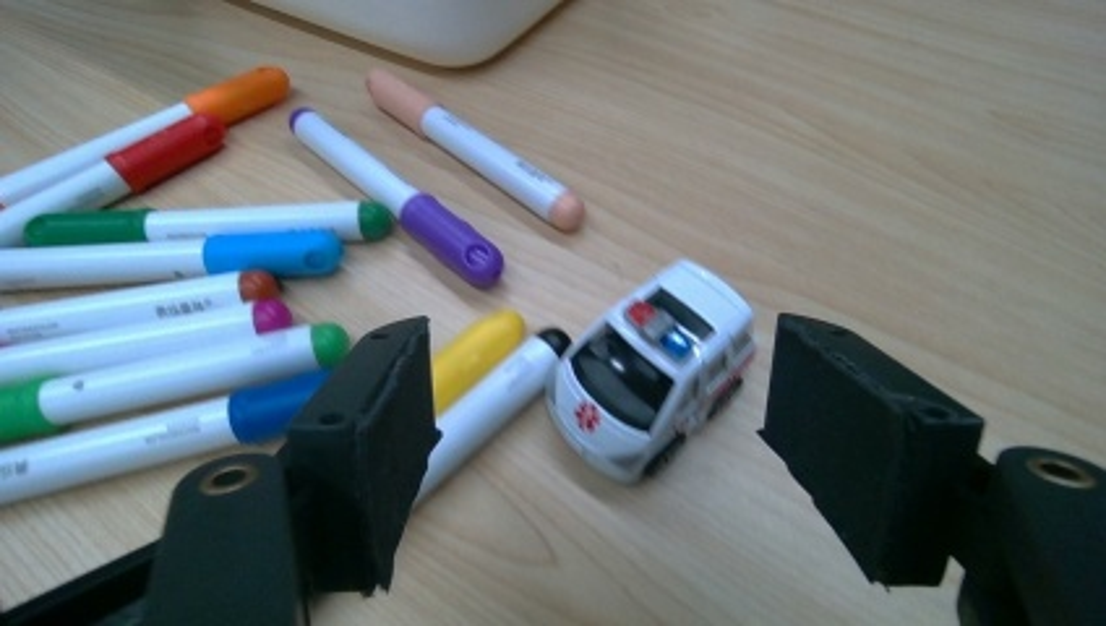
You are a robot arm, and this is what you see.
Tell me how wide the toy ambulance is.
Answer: Roughly 44 mm.
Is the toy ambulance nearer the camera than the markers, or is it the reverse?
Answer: The toy ambulance.
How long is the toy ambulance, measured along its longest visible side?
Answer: It measures roughly 64 mm.
